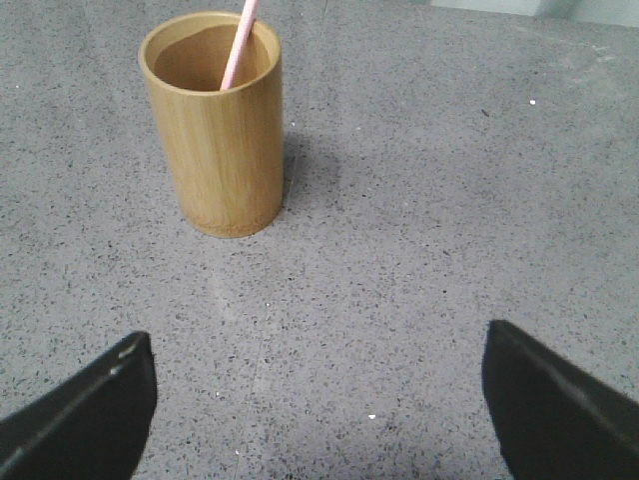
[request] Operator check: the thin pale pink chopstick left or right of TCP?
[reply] Left.
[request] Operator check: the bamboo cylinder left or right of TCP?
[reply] Left.
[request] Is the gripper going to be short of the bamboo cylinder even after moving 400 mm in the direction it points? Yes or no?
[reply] No.
